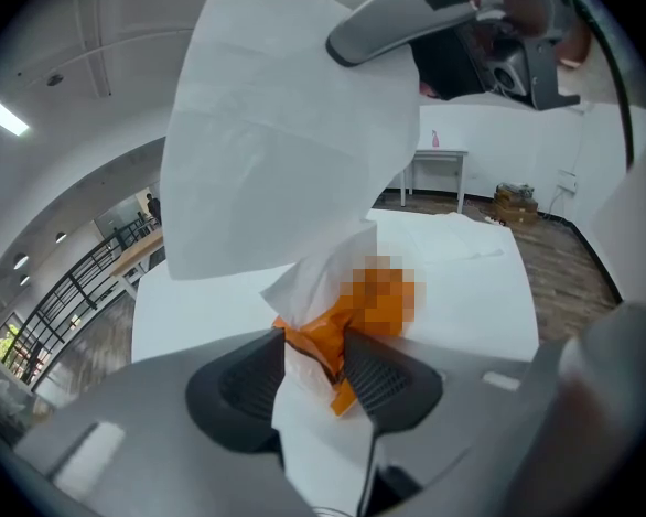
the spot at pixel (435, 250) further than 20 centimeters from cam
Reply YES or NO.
YES
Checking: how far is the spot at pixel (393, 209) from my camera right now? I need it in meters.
Its depth is about 1.911 meters.
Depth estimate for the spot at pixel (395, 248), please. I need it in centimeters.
Close to 27.4 centimeters.
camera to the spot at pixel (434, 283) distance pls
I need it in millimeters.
About 200 millimeters.
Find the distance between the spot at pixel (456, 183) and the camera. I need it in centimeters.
That's 171.6 centimeters.
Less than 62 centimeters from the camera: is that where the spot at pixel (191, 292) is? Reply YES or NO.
YES
